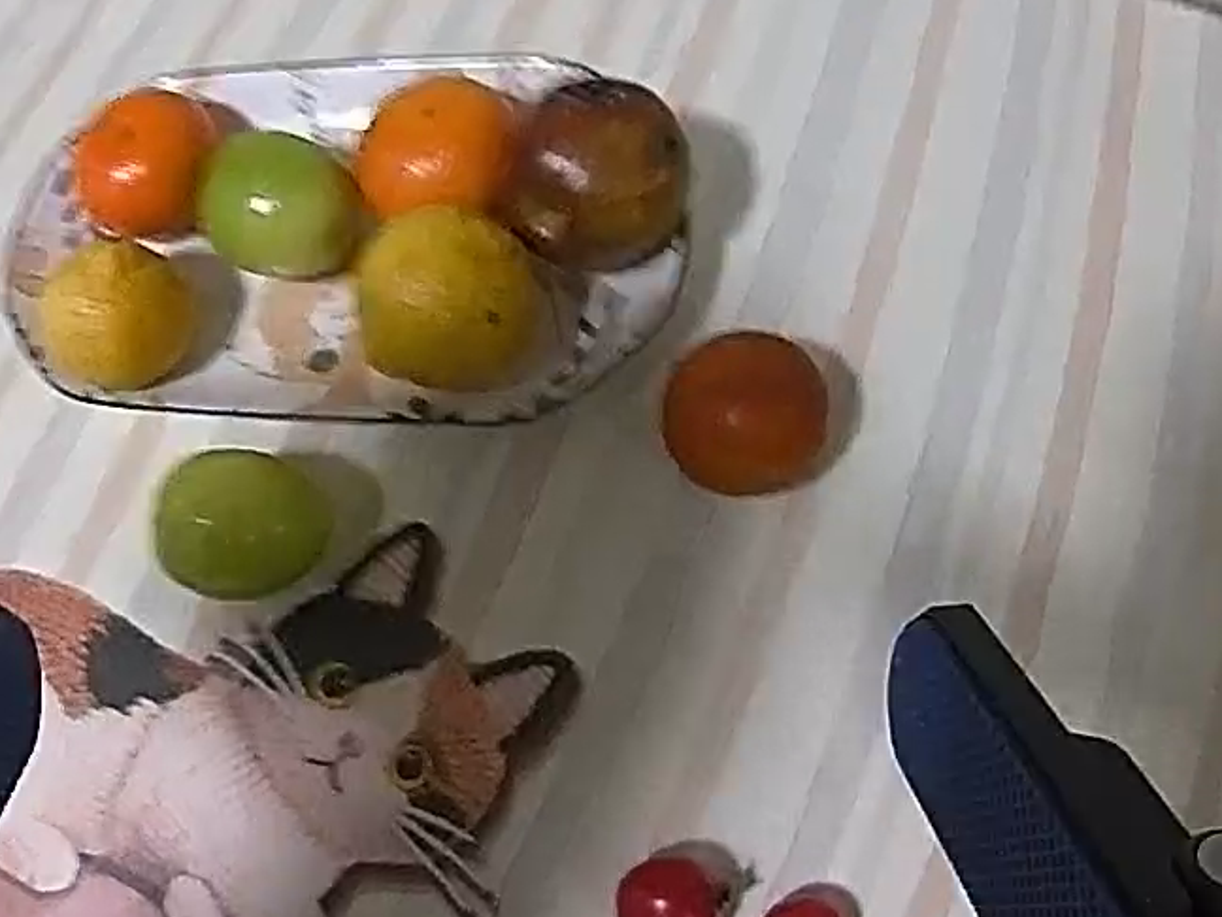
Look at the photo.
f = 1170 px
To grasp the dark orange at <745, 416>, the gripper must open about 5.2 centimeters.
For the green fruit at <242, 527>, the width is 6.0 centimeters.
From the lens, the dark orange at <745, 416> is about 34.4 centimeters away.
